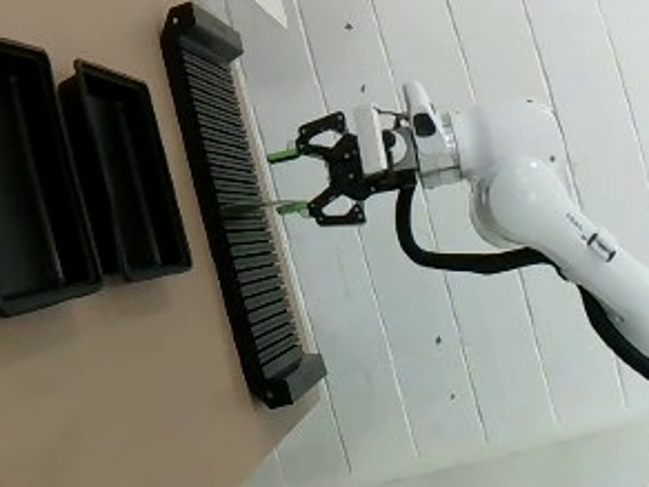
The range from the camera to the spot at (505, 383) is 2.000 metres.
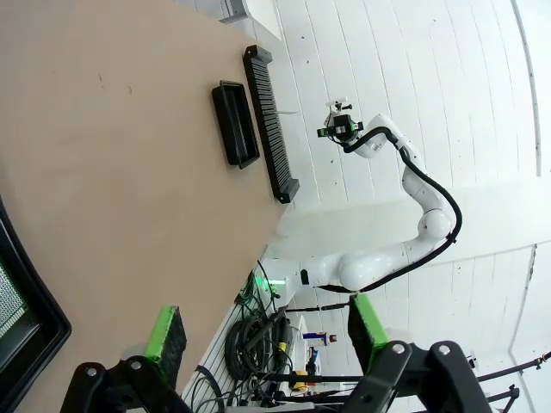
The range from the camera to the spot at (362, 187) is 2.046 metres.
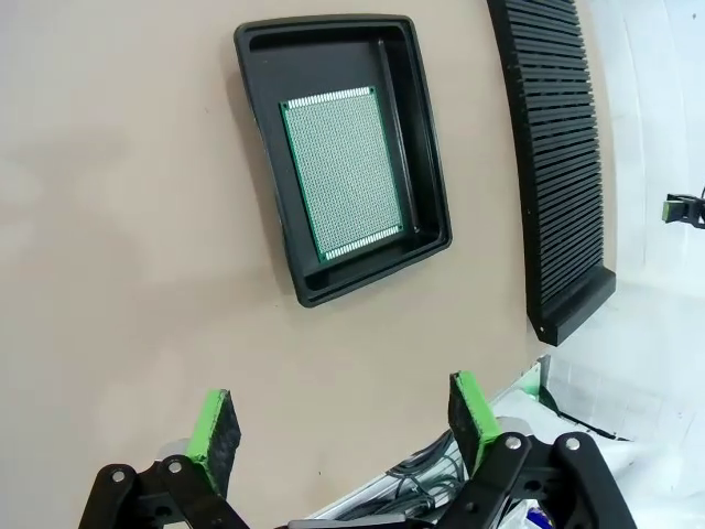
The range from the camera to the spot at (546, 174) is 0.389 metres.
